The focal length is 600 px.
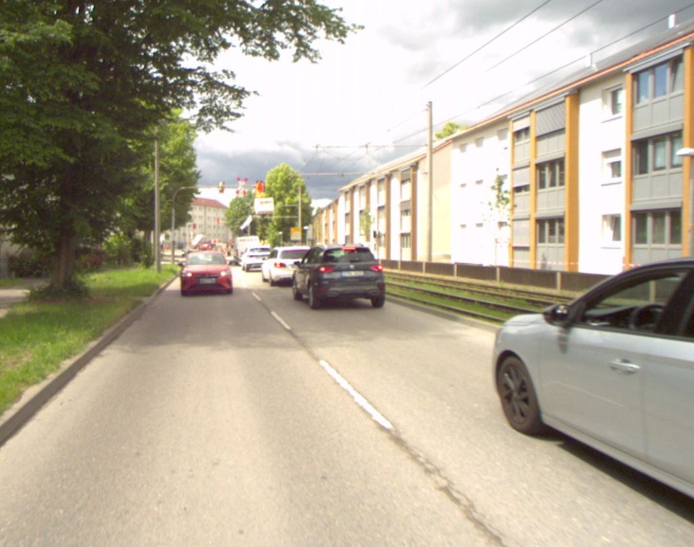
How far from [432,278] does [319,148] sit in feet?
34.5

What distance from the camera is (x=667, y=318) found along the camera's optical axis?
3874mm

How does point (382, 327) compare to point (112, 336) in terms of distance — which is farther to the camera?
point (382, 327)

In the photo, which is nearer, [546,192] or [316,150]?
[546,192]

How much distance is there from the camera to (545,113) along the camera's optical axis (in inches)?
1248

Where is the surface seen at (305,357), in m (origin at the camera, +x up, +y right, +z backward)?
(-1.29, -0.76, -9.40)

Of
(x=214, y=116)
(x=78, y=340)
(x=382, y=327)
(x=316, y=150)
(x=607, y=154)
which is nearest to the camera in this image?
(x=78, y=340)

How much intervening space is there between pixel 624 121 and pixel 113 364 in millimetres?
24646

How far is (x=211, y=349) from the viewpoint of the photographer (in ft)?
33.1

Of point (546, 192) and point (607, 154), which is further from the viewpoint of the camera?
point (546, 192)

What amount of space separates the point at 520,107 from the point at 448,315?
26621 millimetres

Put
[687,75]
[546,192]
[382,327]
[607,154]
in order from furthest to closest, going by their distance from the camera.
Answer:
[546,192]
[607,154]
[687,75]
[382,327]

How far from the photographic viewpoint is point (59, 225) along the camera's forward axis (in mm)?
12646

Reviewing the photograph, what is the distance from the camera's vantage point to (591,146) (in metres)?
29.2

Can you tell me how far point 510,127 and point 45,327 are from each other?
30.9m

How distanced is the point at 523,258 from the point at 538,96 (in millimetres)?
11101

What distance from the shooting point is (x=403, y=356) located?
383 inches

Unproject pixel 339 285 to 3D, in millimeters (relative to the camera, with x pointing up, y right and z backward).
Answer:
(-267, -349, -13820)

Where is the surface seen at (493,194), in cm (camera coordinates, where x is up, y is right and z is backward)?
(468, 788, -3807)

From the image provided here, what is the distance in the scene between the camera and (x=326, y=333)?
471 inches

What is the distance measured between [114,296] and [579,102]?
22.5 metres

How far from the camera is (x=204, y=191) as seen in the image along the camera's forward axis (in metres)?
47.0

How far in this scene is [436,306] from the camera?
1887 cm
